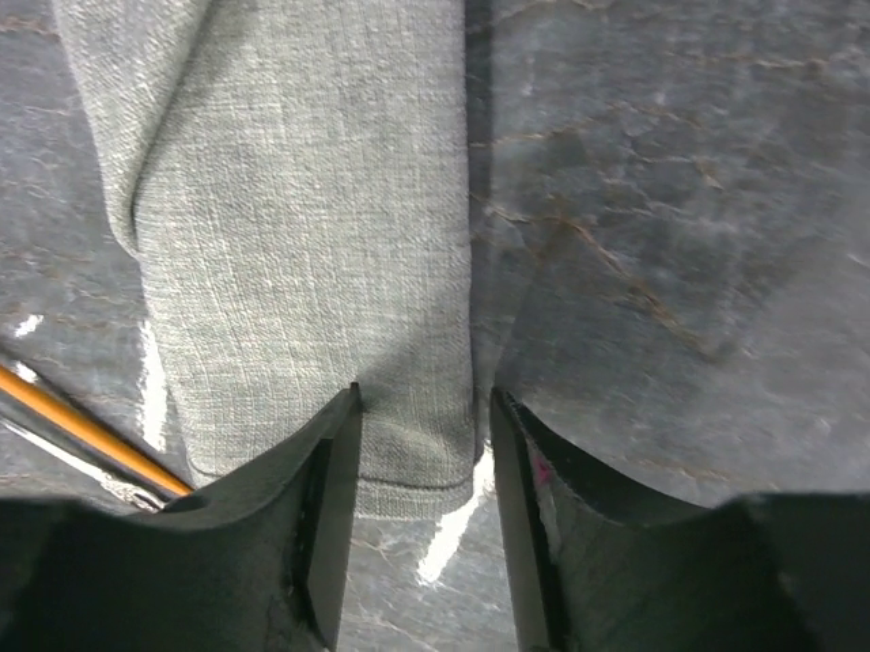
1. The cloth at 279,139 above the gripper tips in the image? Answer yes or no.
Yes.
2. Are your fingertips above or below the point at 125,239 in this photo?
Below.
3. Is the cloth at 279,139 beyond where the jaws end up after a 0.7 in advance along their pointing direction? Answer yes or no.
Yes.
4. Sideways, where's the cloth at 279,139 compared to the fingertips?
Left 3.5 cm.
